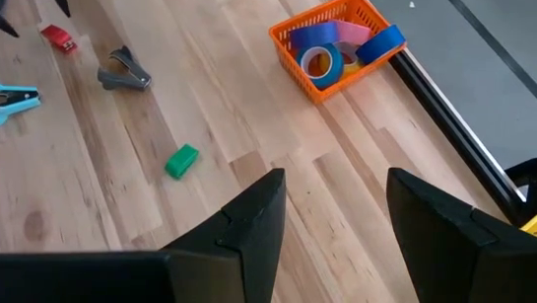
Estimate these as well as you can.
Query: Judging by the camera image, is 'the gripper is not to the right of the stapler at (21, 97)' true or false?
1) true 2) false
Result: 2
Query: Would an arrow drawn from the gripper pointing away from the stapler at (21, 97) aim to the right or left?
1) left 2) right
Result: 2
